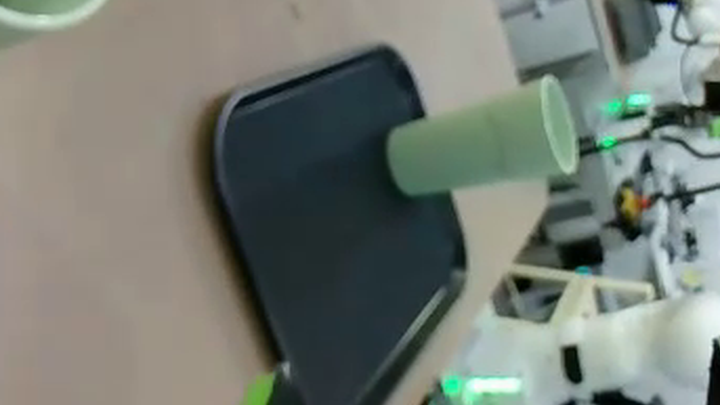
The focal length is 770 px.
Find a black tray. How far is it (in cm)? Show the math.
Position in the image: (353, 265)
Edge pixels: (294, 75), (393, 385)
Apparent size = √((393 - 294)² + (385 - 75)²) = 325 px
Physical size ≈ 26.3 cm
Distance = focal length · physical size / apparent size = 770 · 26.3 / 325 = 62.3 cm
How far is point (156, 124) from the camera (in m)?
0.438
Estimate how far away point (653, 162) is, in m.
2.698
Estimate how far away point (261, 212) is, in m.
0.510
